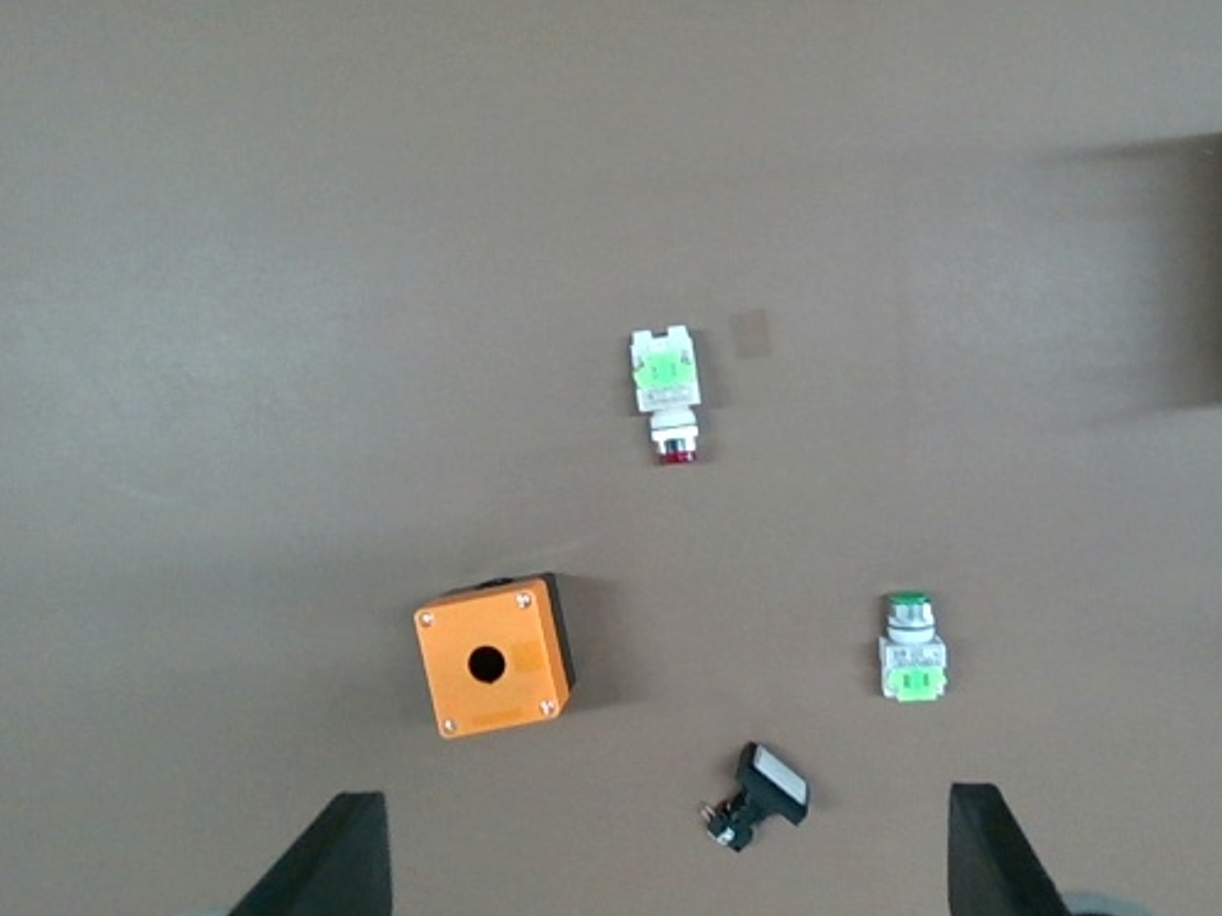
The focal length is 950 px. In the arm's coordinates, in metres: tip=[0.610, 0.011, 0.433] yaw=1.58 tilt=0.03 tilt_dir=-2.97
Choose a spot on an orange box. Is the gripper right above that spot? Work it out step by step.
Orange box: pixel (495, 647)
Where the gripper would land: (723, 509)
Offset right in the picture ≈ -0.133 m
Offset up in the picture ≈ -0.072 m
Picture right, in the arm's axes = (cos(yaw), sin(yaw)) = (cos(1.58), sin(1.58)) = (-0.009, 1.000)
Picture up, in the arm's axes = (-sin(yaw), cos(yaw)) = (-1.000, -0.009)
Move = offset right * picture right + offset up * picture up = -0.133 * (-0.009, 1.000) + (-0.072) * (-1.000, -0.009) = (0.073, -0.132) m
Target = tip + move = (0.610, 0.011) + (0.073, -0.132) = (0.683, -0.121) m
Distance to move = sqrt(0.073^2 + (-0.132)^2) = 0.151 m
Lined up (within 0.02 m)? 0.151 >= 0.02, so no
